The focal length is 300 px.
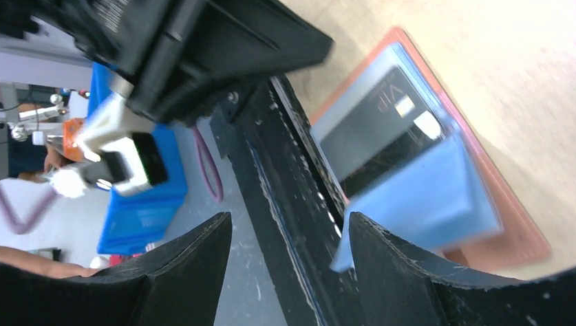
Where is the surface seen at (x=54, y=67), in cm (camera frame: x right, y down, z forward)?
(-53.3, -21.8, 68.4)

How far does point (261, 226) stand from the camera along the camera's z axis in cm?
32.2

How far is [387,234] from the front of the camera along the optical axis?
108 mm

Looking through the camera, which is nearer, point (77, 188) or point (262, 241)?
point (77, 188)

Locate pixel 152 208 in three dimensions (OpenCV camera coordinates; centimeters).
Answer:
(-21.4, 7.1, 47.2)

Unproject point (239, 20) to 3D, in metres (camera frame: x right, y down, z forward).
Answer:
(-0.030, -0.088, 0.185)

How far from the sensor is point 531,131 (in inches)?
5.73

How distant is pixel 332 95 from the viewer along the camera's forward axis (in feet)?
0.805

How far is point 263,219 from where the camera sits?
1.047ft

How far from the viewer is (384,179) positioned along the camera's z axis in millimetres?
199

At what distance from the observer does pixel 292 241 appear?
0.285 m

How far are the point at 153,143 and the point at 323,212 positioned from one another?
146 mm

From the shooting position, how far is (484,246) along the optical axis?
0.159 meters

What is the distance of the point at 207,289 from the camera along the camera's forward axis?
105 millimetres

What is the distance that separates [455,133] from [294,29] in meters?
0.115

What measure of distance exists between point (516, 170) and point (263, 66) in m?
0.153

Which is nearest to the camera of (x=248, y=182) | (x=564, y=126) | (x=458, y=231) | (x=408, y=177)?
(x=564, y=126)

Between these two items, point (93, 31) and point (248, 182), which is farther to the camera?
point (248, 182)

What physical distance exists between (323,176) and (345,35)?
0.384ft

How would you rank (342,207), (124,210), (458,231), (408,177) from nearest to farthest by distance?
(458,231) → (408,177) → (342,207) → (124,210)

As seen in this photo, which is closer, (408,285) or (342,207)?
(408,285)

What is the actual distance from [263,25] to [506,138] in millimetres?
153

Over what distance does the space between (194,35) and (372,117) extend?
12.5cm
